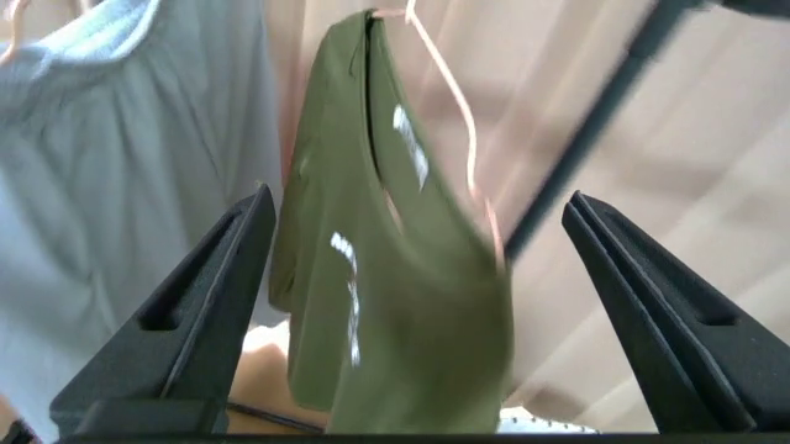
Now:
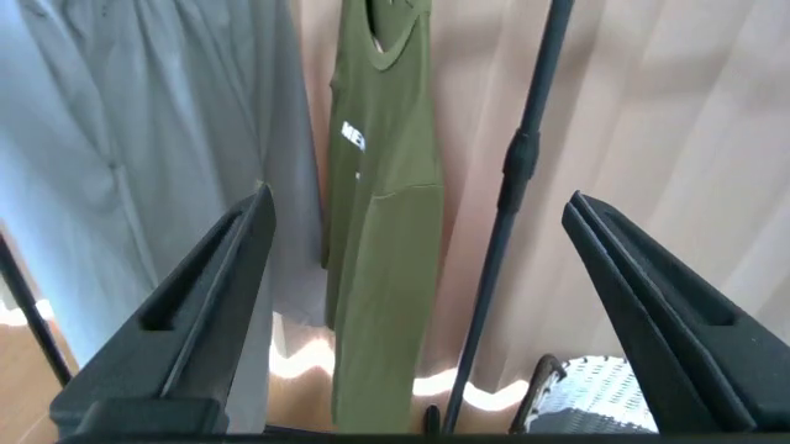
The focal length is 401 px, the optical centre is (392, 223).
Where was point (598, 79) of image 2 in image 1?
[595, 164]
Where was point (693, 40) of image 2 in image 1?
[695, 150]
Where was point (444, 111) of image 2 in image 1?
[437, 160]
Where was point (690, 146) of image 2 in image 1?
[665, 237]
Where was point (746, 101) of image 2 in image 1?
[727, 213]
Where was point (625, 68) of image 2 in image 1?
[623, 160]
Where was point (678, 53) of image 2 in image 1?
[678, 159]
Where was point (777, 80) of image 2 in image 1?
[760, 203]
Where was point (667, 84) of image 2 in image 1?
[659, 182]
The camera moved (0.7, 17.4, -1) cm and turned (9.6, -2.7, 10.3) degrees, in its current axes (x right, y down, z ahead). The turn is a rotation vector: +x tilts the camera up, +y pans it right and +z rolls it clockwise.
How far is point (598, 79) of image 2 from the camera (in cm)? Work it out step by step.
In image 1: (595, 164)
Lens distortion: small
Corrected for the turn = (595, 164) rotated by (-9.6, 2.7, -10.3) degrees = (607, 193)
Shift in y = 193 - 79 = 114 px
Pixels from centre = 193 - 223 = -30 px
Depth = (focal length · move down - pixels from centre · move ahead) / shift = (401 · 17.4 - (-30) · (-1)) / 114 = (6977.4 - 30) / 114 = 6947.4 / 114 = 60.9 cm
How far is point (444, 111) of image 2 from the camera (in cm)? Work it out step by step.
In image 1: (437, 160)
Lens distortion: small
Corrected for the turn = (437, 160) rotated by (-9.6, 2.7, -10.3) degrees = (450, 219)
Shift in y = 219 - 111 = 108 px
Pixels from centre = 219 - 223 = -4 px
Depth = (focal length · move down - pixels from centre · move ahead) / shift = (401 · 17.4 - (-4) · (-1)) / 108 = (6977.4 - 4) / 108 = 6973.4 / 108 = 64.6 cm
